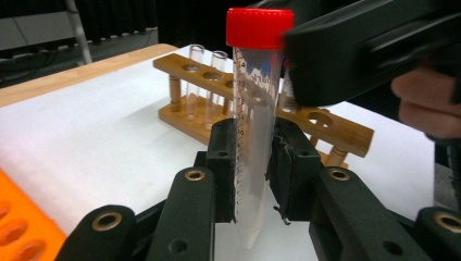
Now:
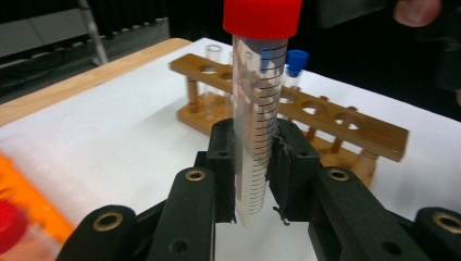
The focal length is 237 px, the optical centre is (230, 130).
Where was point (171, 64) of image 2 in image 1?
[154, 62]
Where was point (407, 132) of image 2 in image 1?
[372, 131]
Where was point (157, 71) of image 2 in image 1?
[141, 72]
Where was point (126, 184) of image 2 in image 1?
[102, 177]
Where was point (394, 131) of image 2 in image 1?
[361, 130]
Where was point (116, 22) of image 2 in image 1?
[106, 28]
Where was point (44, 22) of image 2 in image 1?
[28, 22]
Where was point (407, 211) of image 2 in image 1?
hidden
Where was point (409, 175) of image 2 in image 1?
[378, 178]
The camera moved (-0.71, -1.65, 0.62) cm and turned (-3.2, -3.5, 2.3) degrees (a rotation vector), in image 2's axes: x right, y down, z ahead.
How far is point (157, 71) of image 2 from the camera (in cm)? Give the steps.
Same point in image 1: (141, 72)
Lens distortion: small
Without the rotation = (141, 72) rotated by (3.2, 3.5, -2.3) degrees = (154, 62)
Parallax in y = 62 - 71 = -9 px, too small to triangulate
Estimated depth: about 42.5 cm
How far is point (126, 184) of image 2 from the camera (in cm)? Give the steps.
Same point in image 1: (102, 177)
Lens distortion: small
Without the rotation = (102, 177) rotated by (3.2, 3.5, -2.3) degrees = (123, 167)
Parallax in y = 167 - 184 = -17 px
Pixels from centre = 167 - 130 = 37 px
Depth = (focal length * move down - pixels from centre * move ahead) / parallax = (237 * (-1.65) - 37 * 0.62) / (-17) = (-391.05 - 22.94) / (-17) = -413.99 / (-17) = 24.4 cm
